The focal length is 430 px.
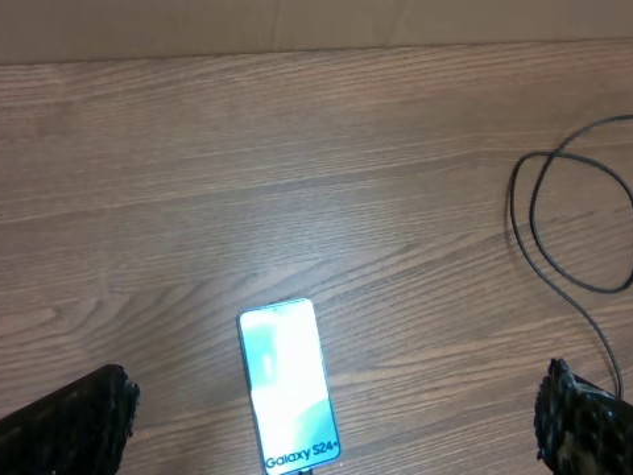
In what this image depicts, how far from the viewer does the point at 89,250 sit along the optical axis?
428 millimetres

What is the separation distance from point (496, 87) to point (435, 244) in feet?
0.813

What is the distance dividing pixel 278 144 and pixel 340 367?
254mm

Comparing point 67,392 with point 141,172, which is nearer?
point 67,392

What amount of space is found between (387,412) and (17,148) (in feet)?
1.499

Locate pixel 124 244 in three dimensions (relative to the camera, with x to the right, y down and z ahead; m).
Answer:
(-0.189, 0.007, 0.435)

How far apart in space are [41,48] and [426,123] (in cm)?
42.7

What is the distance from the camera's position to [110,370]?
92 mm

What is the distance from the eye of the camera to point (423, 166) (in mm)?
518

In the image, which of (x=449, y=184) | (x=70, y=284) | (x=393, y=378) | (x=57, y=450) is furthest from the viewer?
(x=449, y=184)

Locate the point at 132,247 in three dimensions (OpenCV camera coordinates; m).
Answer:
(-0.181, 0.010, 0.435)

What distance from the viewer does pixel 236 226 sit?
0.459 m

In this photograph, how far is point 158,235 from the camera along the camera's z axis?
443mm

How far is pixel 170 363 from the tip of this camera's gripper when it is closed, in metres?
0.362

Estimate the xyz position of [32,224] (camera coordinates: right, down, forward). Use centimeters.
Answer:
(-27.1, -1.2, 42.4)

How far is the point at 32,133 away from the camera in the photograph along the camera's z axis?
1.457 feet

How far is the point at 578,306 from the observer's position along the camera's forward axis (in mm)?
512

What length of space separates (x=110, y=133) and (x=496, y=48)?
51.0cm

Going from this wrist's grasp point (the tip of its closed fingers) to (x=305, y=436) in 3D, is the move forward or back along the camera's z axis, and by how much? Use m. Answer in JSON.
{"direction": "forward", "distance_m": 0.320}

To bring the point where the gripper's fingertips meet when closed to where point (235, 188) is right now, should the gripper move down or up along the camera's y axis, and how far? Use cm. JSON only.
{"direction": "up", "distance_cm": 8.7}

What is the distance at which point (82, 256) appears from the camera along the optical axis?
1.395 feet

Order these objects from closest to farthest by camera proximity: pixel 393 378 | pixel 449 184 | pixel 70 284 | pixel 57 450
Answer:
1. pixel 57 450
2. pixel 70 284
3. pixel 393 378
4. pixel 449 184

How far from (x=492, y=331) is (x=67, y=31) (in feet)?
1.793

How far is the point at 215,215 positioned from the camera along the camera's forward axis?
1.503 feet

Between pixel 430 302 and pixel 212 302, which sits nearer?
pixel 212 302

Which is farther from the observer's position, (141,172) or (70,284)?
(141,172)

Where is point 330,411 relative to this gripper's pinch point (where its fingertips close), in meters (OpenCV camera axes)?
(0.010, 0.138, 0.329)
